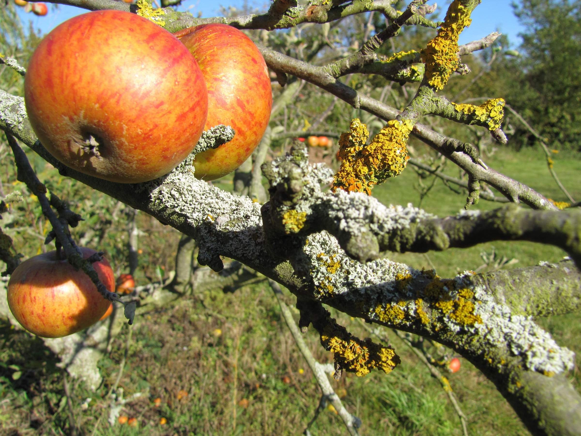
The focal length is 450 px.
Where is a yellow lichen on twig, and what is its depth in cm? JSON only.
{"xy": [371, 155], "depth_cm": 19.5}
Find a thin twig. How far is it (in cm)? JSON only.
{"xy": [53, 219], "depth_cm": 28.0}
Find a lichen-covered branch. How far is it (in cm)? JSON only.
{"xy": [419, 130], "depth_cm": 22.9}
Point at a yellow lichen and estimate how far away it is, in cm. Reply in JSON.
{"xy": [356, 352], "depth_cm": 20.2}
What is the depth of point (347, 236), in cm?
14.3
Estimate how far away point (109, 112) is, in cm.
18.3
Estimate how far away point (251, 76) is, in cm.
23.5
